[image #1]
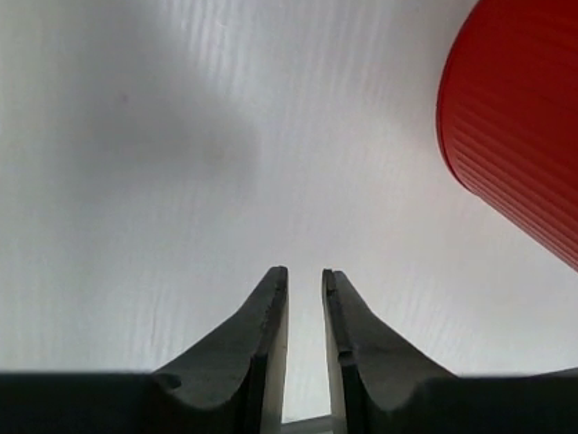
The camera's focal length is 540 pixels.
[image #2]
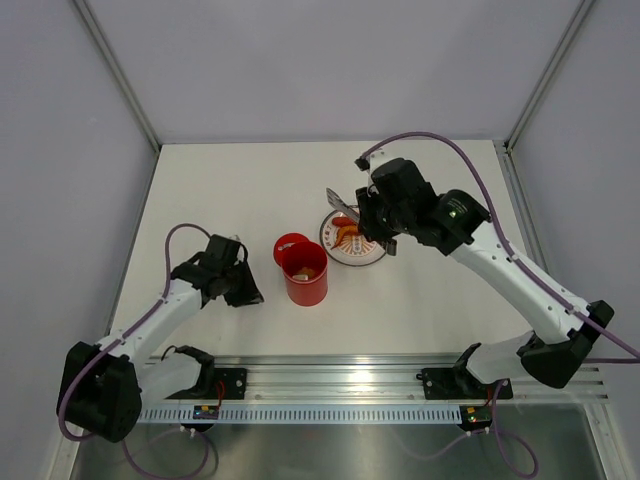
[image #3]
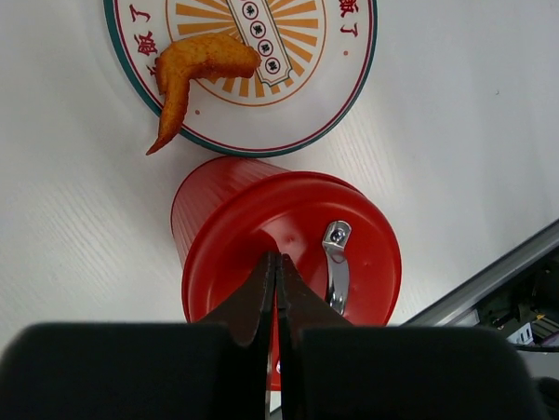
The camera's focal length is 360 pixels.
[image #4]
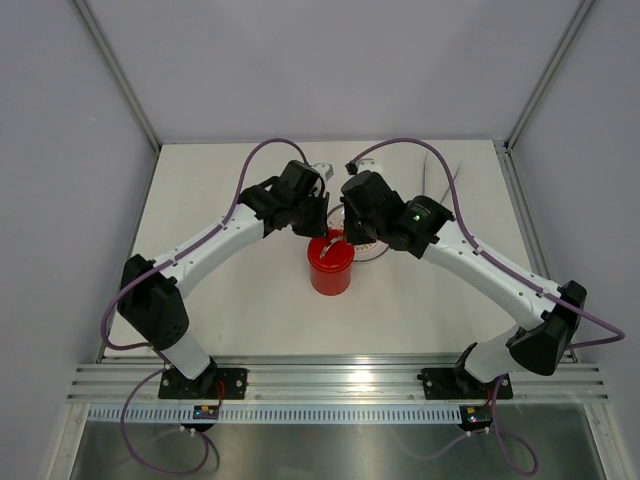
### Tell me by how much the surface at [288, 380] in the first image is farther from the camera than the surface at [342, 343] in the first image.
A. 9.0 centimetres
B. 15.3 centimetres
B. 15.3 centimetres

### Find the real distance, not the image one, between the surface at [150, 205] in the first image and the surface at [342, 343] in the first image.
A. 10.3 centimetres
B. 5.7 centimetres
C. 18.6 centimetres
A. 10.3 centimetres

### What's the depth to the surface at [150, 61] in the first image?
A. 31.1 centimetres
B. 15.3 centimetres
B. 15.3 centimetres

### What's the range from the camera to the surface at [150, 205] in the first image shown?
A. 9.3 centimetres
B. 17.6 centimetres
B. 17.6 centimetres

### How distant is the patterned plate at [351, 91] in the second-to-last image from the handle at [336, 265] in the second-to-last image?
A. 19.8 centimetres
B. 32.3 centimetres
A. 19.8 centimetres

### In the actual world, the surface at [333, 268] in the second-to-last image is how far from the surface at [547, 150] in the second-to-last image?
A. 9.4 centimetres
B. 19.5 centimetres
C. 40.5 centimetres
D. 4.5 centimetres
C. 40.5 centimetres

